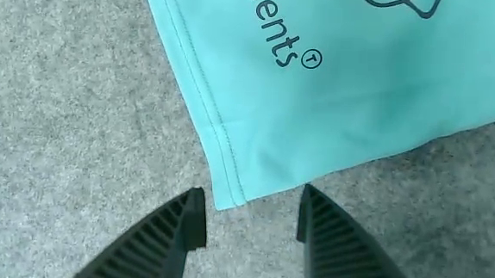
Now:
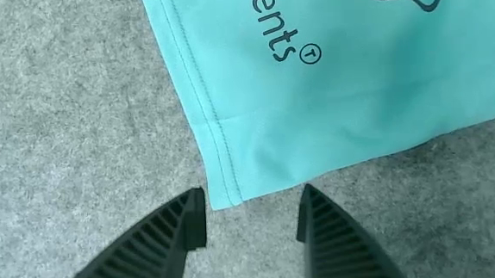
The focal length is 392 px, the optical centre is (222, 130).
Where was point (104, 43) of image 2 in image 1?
[113, 49]
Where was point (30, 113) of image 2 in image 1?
[41, 116]
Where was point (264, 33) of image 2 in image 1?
[267, 40]
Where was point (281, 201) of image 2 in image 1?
[284, 203]
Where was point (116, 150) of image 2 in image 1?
[124, 152]
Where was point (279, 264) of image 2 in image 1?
[282, 264]
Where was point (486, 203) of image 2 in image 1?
[484, 205]
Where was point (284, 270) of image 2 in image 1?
[286, 270]
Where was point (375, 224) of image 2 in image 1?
[375, 225]
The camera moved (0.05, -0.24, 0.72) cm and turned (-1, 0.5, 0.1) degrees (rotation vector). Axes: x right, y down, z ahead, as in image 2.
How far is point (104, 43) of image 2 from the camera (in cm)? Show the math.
Match in image 1: (113, 49)
Lens distortion: small
With the camera's turn undone = (113, 49) rotated by (1, -0.5, -0.1) degrees = (109, 42)
Shift in x = 109 - 104 = 5 px, too small to triangulate
Depth by eye ≈ 22.9 cm
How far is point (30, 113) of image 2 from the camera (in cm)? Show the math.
Match in image 1: (41, 116)
Lens distortion: small
With the camera's turn undone = (41, 116) rotated by (1, -0.5, -0.1) degrees = (37, 109)
Shift in x = 37 - 30 = 7 px, too small to triangulate
Depth by eye ≈ 24.0 cm
